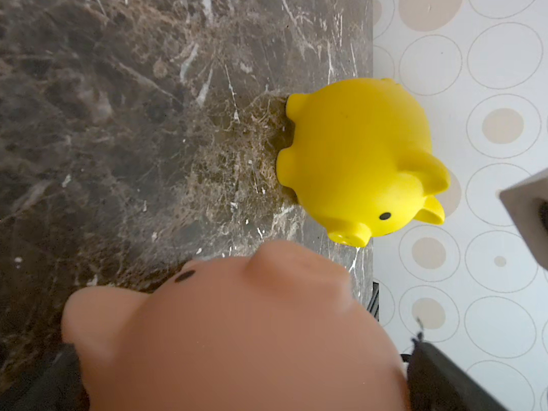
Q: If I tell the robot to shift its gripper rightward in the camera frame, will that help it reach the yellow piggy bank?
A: yes
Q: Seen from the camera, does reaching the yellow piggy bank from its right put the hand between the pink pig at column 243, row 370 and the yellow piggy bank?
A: no
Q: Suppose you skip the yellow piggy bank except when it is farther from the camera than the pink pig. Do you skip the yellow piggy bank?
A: no
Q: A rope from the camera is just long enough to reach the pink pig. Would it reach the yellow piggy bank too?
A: no
